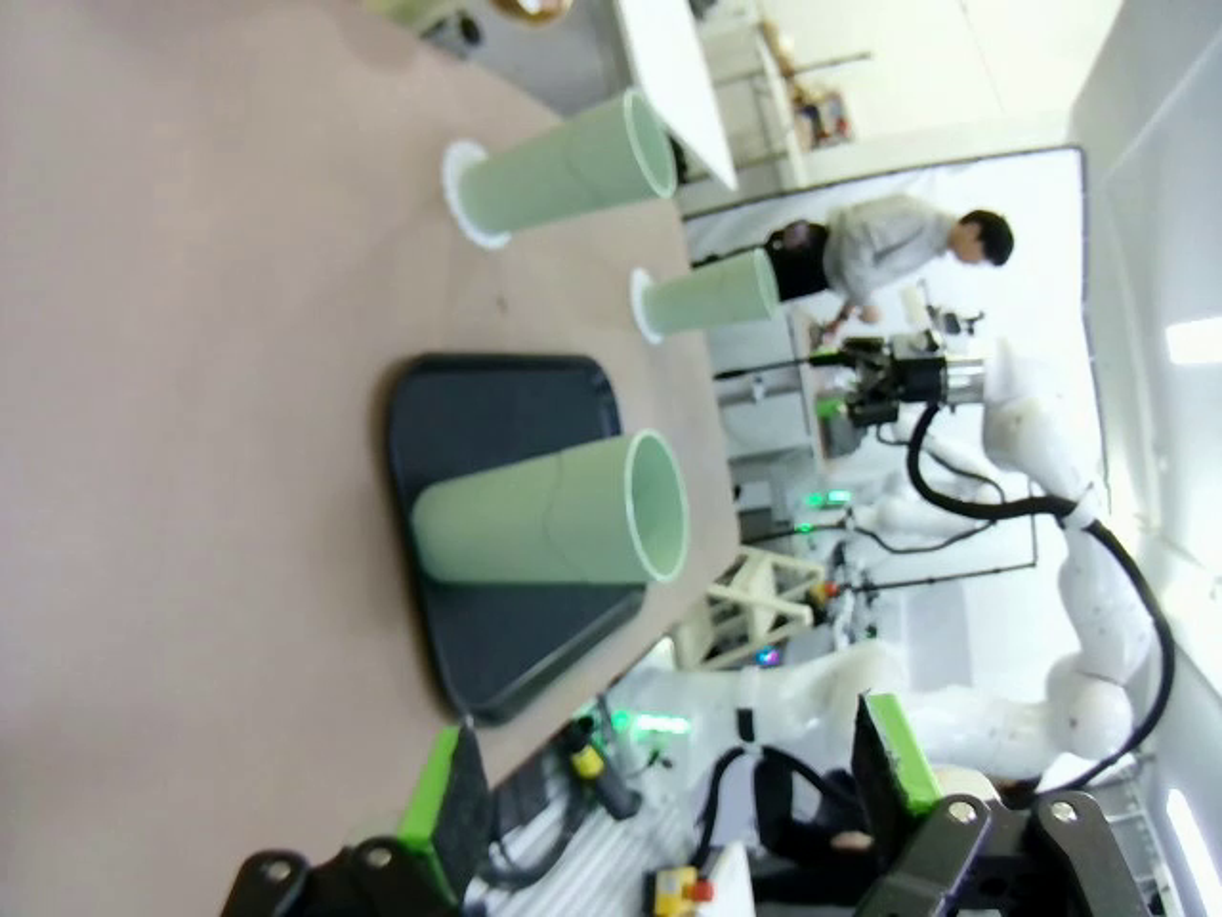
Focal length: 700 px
Which direction in the image, down or up, should the white coaster near (464, 153) be moved toward the black tray near (468, 415)? -> down
Is the cup near (596, 511) too wide for gripper fingers that max out at 18 cm? -> no
If someone slid the cup near (596, 511) over to the white coaster near (464, 153), would it travel up or down in the frame? -> up
To end up at the cup near (596, 511), does the white coaster near (464, 153) have to move farther from the camera or closer to it? -> closer
